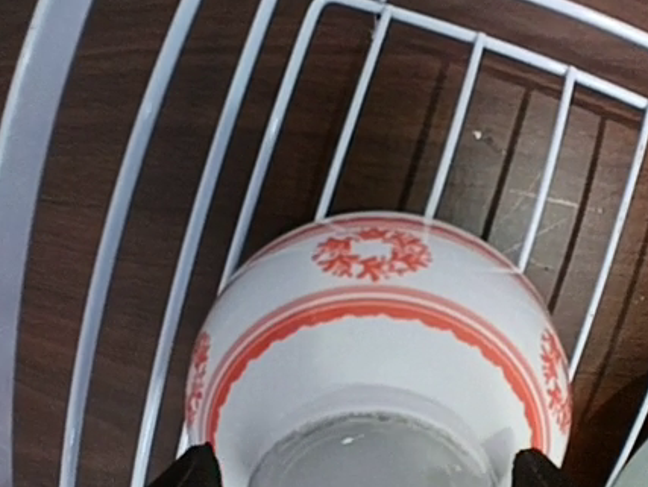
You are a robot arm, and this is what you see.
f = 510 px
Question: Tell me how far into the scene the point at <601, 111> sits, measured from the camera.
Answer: About 15.9 centimetres.

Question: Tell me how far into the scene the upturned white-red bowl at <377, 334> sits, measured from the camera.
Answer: About 9.9 centimetres.

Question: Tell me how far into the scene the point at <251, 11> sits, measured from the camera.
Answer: About 17.3 centimetres.

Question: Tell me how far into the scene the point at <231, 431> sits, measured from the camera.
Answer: About 10.3 centimetres.

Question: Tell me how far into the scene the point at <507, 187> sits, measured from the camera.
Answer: About 16.5 centimetres.

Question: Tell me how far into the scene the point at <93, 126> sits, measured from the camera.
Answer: About 18.3 centimetres.

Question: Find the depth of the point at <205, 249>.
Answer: About 18.0 centimetres.

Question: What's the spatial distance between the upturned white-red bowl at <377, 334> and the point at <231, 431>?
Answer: About 3.8 centimetres.

